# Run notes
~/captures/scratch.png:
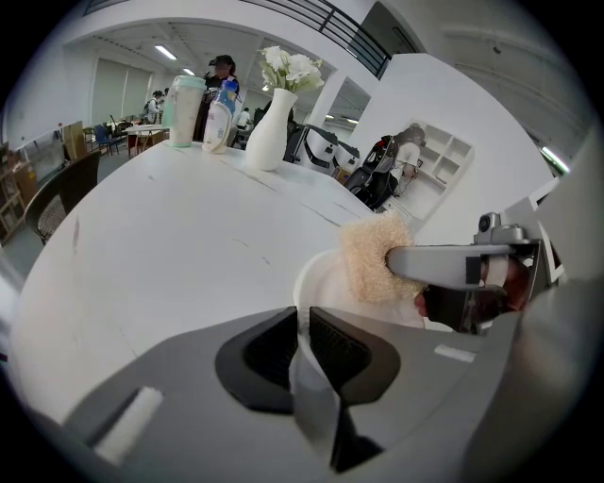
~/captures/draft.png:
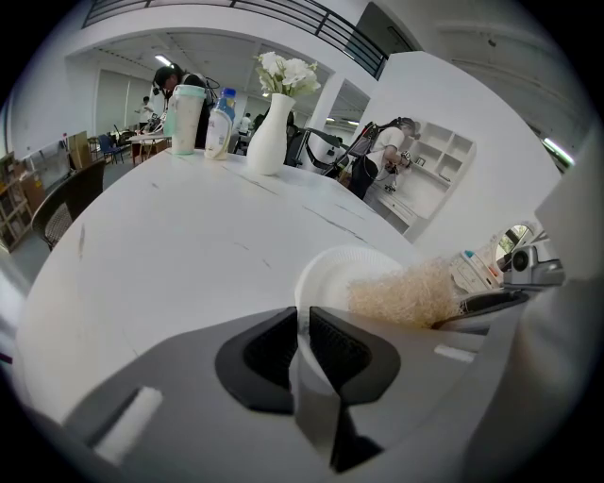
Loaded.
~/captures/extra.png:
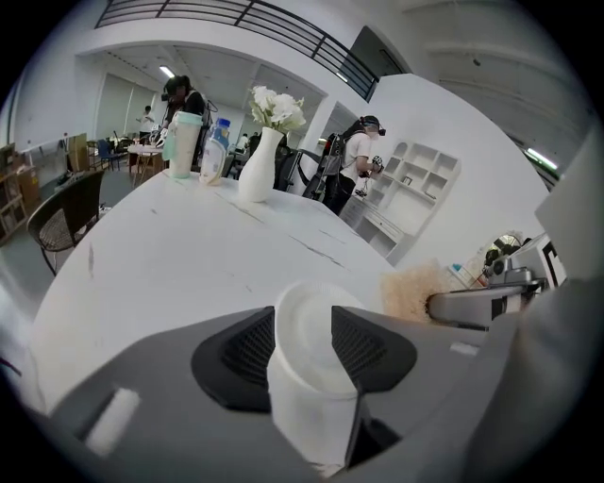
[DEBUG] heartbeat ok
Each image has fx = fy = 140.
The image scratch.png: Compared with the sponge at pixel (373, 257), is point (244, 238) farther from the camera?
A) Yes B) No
A
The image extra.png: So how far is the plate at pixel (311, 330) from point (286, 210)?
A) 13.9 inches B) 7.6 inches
A
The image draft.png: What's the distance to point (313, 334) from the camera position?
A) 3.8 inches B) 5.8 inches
A
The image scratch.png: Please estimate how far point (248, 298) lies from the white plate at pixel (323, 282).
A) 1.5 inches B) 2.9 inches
B
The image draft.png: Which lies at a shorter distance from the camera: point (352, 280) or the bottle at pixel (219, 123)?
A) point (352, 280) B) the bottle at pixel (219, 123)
A
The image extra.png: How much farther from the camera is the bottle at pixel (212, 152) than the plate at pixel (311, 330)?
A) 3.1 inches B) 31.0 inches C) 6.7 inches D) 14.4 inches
C
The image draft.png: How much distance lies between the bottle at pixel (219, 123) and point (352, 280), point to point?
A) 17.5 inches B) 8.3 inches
A
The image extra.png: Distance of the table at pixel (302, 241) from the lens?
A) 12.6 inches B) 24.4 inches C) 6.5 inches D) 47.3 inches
A
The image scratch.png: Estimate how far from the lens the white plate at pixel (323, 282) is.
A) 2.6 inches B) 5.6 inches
B
